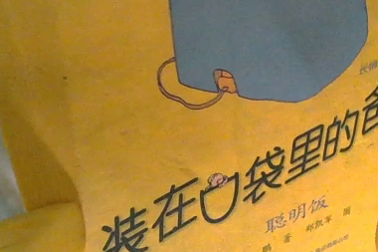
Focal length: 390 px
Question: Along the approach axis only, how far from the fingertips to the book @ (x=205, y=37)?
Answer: 2.5cm ahead.

